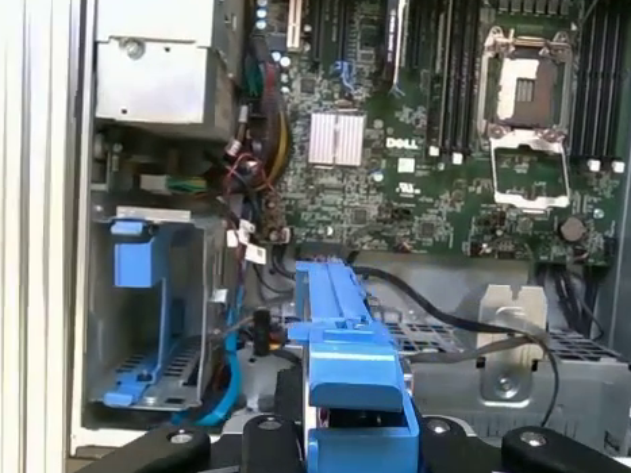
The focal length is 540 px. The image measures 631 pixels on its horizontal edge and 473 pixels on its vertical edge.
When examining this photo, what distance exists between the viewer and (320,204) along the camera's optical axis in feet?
1.504

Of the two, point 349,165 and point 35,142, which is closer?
point 35,142

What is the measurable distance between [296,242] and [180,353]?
13.6cm

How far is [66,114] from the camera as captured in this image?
0.979 feet

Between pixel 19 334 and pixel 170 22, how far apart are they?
0.662ft

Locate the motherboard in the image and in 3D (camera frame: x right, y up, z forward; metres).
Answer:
(457, 97), at (0.119, 0.116, 0.451)

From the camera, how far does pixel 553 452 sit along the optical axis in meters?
0.110

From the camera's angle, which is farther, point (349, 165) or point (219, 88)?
point (349, 165)

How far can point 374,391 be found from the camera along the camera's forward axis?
0.370ft

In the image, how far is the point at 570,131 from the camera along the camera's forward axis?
1.511 ft

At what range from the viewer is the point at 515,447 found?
11.4cm

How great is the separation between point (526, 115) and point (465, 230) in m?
0.109

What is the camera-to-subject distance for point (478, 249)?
466 mm

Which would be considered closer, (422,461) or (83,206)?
(422,461)

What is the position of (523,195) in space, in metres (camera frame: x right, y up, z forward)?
(0.178, 0.036, 0.465)

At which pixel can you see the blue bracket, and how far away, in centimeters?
(349, 423), 11.5 centimeters

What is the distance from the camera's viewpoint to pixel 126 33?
0.297m

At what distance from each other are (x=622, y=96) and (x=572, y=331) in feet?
0.688

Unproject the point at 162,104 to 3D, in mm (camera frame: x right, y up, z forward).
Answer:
(-88, 76, 303)
